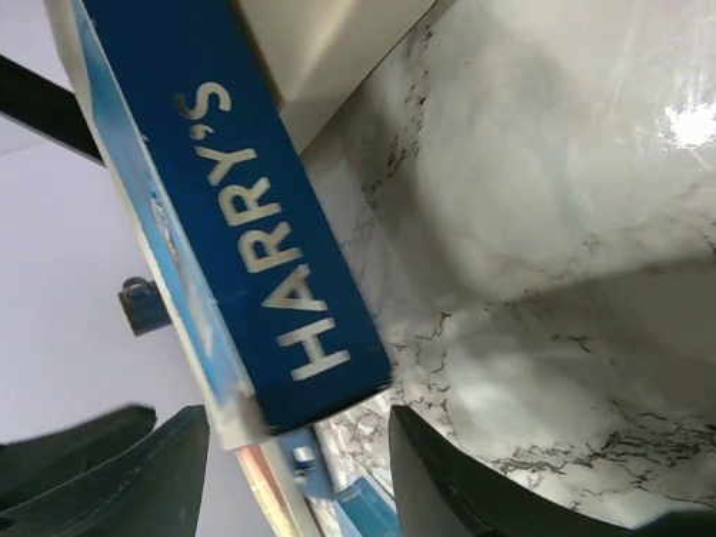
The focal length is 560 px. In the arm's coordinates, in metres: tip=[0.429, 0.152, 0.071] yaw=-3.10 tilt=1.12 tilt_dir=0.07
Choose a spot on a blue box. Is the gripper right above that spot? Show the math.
Blue box: pixel (282, 343)
Going straight down, the gripper lands at: (467, 346)
Gap right in the picture ≈ -0.002 m
Gap up in the picture ≈ 0.032 m
Picture right, in the arm's axes = (cos(yaw), sin(yaw)) = (cos(-3.10), sin(-3.10)) = (-0.999, -0.042)
Picture up, in the arm's axes = (-sin(yaw), cos(yaw)) = (0.042, -0.999)
Move = gap right × picture right + gap up × picture up = -0.002 × (-0.999, -0.042) + 0.032 × (0.042, -0.999) = (0.003, -0.032) m
New position = tip + move = (0.429, 0.152) + (0.003, -0.032) = (0.432, 0.120) m
Distance to move = √(0.003² + (-0.032)²) = 0.032 m
Lined up (within 0.02 m)? 0.032 ≥ 0.02, so no
